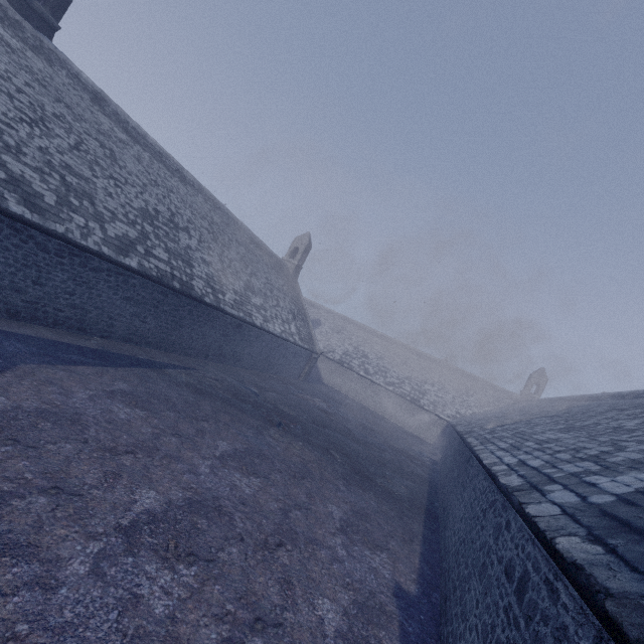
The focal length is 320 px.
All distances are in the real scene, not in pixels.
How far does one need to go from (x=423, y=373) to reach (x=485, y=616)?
3549 centimetres

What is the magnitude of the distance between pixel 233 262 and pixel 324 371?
70.6ft

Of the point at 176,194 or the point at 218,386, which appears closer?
the point at 218,386

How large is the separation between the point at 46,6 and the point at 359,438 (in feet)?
75.1

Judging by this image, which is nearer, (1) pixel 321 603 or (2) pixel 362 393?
(1) pixel 321 603

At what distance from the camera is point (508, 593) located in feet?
12.9

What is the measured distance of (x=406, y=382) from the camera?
3656 cm

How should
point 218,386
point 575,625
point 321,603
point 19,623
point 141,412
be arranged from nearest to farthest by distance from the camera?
point 575,625, point 19,623, point 321,603, point 141,412, point 218,386

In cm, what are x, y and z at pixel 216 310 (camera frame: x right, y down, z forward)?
(-543, -60, 1662)

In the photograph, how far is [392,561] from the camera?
7.20 m

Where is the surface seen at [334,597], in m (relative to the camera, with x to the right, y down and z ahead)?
(0.21, 4.49, 5.25)

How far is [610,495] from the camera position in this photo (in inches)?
153

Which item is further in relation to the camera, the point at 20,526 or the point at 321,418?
the point at 321,418

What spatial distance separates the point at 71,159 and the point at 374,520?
1526 cm

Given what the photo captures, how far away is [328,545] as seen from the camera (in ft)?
21.5

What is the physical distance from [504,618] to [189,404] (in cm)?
905

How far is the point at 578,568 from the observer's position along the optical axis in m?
2.56

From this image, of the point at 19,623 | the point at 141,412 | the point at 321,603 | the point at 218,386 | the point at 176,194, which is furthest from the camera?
the point at 176,194

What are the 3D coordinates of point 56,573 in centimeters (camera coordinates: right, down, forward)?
(-289, 273, 351)

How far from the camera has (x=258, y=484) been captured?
7500 mm

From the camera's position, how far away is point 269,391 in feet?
58.4

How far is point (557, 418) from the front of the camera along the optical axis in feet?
42.2

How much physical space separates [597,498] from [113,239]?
14053 mm
